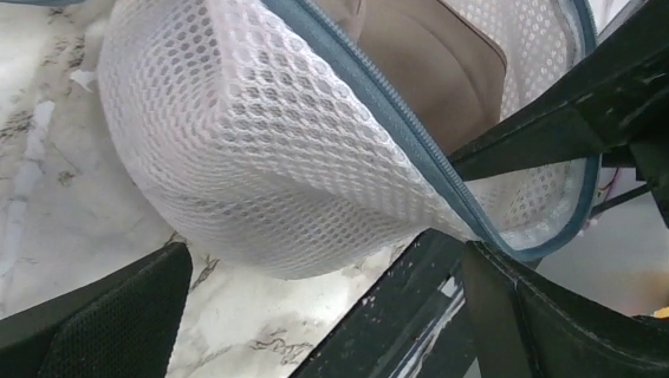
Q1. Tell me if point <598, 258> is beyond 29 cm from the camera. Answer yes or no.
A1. Yes.

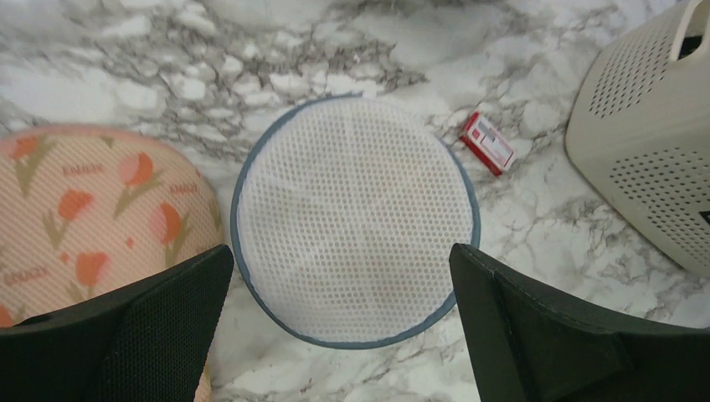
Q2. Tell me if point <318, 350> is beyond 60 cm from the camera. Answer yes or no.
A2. No.

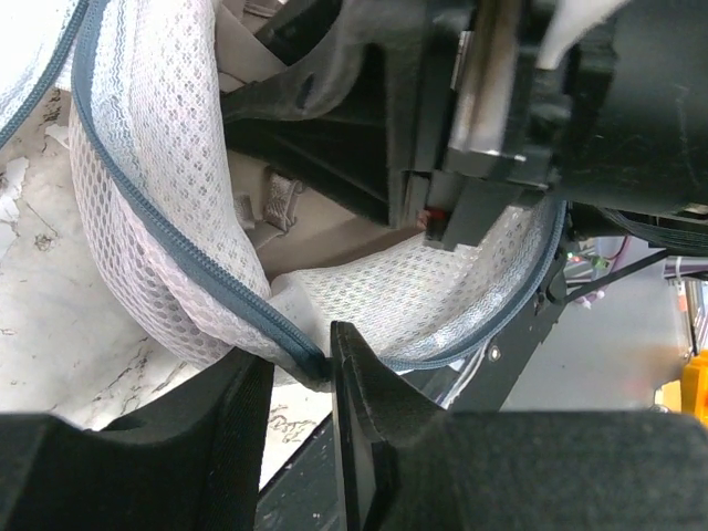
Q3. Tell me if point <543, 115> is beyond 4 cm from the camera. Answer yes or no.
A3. Yes.

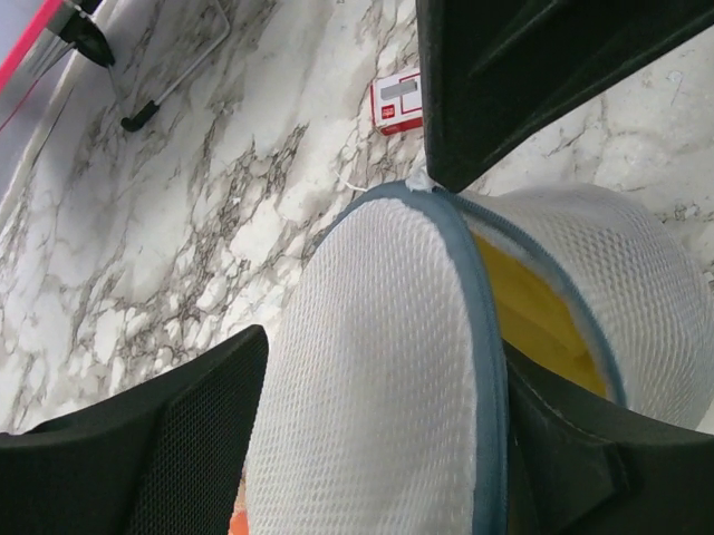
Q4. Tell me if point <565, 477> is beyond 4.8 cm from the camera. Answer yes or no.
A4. Yes.

